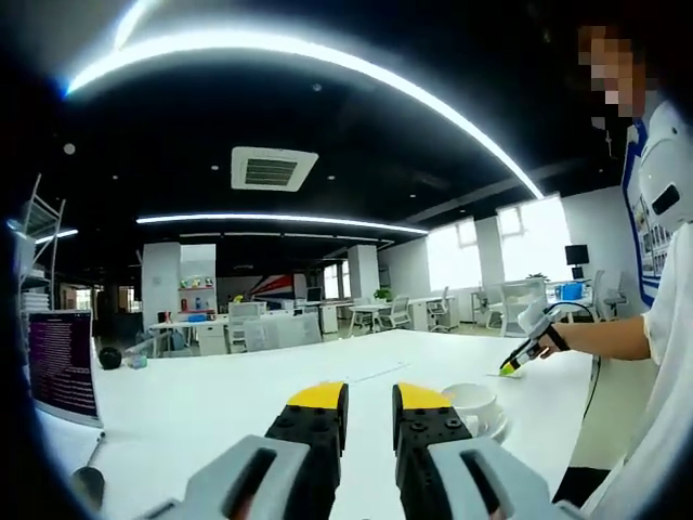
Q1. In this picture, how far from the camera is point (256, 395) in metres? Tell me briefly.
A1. Depth: 0.50 meters.

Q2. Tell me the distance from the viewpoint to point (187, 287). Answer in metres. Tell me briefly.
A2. Estimated at 3.00 meters.

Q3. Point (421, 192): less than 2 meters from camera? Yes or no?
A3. No

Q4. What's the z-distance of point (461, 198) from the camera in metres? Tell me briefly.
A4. That's 3.93 meters.

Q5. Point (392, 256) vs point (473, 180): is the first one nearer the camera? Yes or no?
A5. No

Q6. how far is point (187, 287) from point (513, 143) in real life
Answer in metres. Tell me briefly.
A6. The distance is about 5.35 meters.

